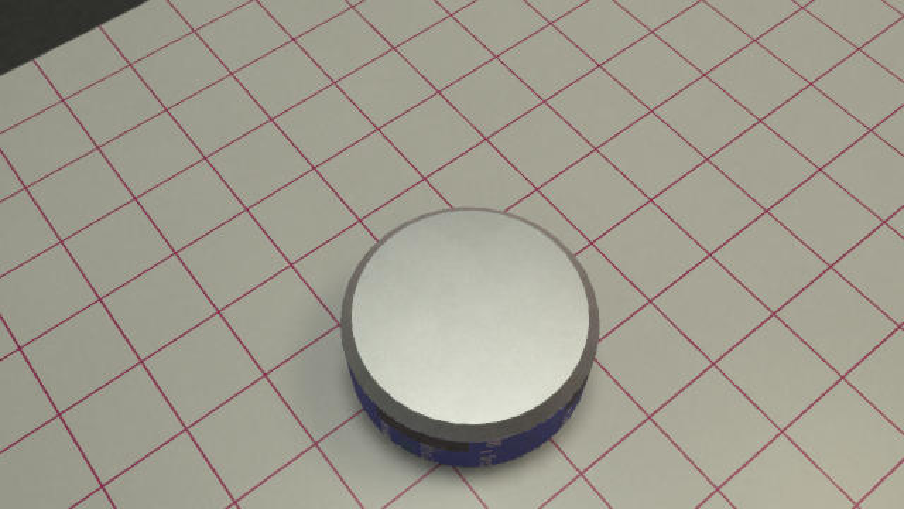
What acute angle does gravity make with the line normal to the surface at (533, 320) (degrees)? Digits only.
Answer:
0
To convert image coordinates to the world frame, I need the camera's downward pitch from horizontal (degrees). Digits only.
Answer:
60
